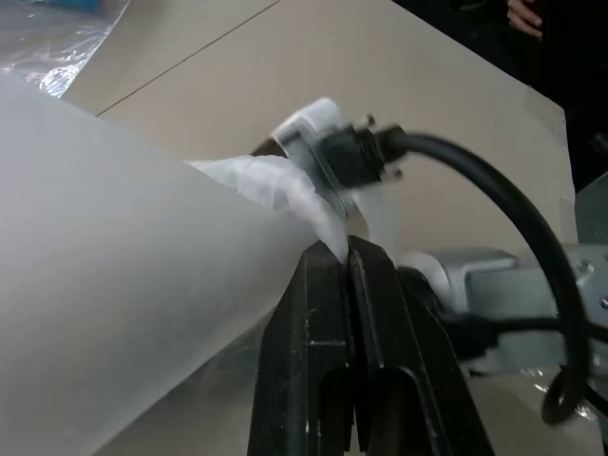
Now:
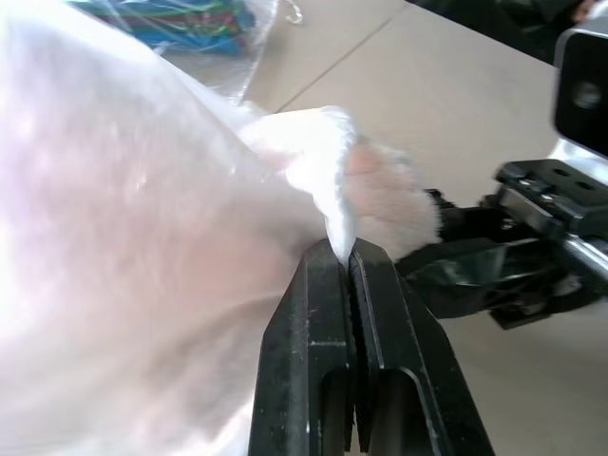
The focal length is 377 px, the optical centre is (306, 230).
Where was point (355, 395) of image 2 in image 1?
on the gripper
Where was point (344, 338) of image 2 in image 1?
on the gripper
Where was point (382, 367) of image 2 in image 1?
on the gripper
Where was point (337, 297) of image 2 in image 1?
on the gripper
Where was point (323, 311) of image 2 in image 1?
on the gripper
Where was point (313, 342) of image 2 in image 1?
on the gripper
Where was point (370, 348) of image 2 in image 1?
on the gripper
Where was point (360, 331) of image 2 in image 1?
on the gripper
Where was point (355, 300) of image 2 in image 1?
on the gripper
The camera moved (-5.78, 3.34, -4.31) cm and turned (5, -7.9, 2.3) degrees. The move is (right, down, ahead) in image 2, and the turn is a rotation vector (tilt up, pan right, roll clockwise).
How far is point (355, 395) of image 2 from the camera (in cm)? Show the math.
Match in image 1: it moves with the camera, so can't triangulate
Depth ≈ 6.0 cm
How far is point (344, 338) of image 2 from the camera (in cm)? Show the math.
Match in image 1: it moves with the camera, so can't triangulate
Depth ≈ 6.0 cm
